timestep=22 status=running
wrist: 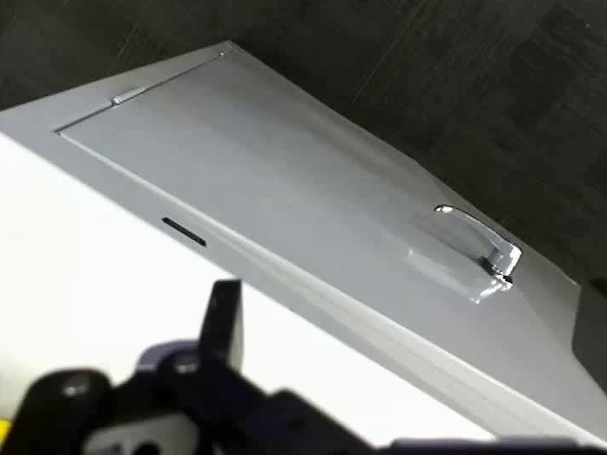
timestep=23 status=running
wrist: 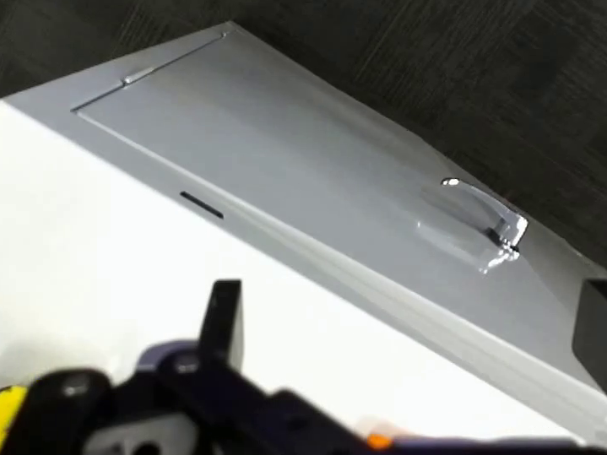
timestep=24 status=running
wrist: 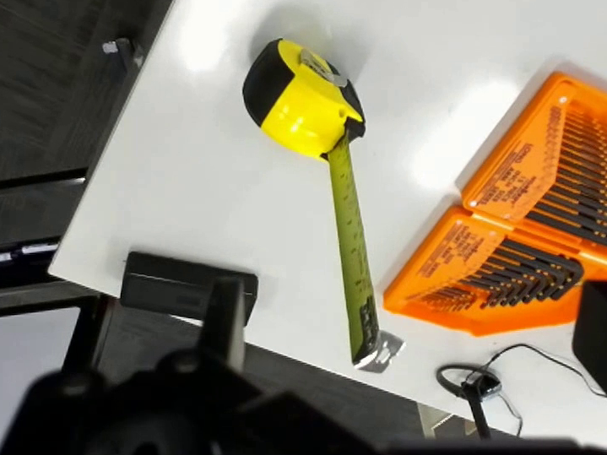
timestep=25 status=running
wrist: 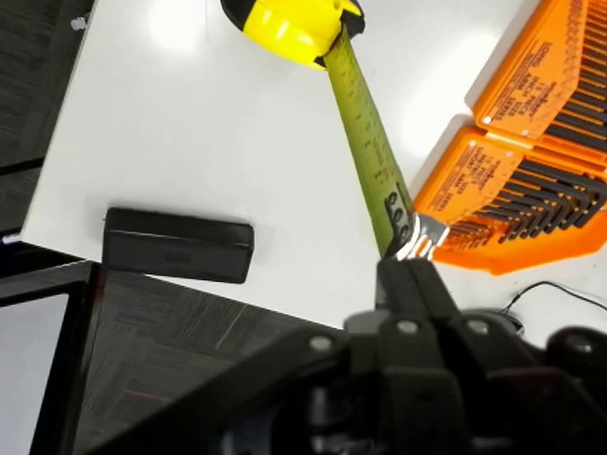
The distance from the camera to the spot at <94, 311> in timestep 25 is 103.1 cm.
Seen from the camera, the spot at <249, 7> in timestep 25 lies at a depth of 34.5 cm.
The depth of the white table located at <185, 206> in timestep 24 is 54.1 cm.
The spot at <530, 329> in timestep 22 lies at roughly 57.0 cm from the camera.
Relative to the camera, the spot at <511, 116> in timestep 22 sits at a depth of 133.1 cm.
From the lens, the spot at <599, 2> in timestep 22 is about 125.9 cm away.
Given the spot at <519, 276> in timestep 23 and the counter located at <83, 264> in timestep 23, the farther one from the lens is the spot at <519, 276> in timestep 23.
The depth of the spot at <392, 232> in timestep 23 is 49.2 cm.
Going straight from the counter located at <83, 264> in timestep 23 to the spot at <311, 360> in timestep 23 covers 13.7 cm.
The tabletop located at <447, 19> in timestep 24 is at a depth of 44.3 cm.
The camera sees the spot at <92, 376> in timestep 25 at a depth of 220.0 cm.
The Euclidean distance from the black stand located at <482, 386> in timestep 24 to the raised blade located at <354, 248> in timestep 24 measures 45.6 cm.
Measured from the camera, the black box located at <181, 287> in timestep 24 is 56.4 cm away.
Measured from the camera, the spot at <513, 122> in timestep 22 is 133.5 cm away.
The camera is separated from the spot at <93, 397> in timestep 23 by 10.3 cm.
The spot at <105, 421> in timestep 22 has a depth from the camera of 10.2 cm.
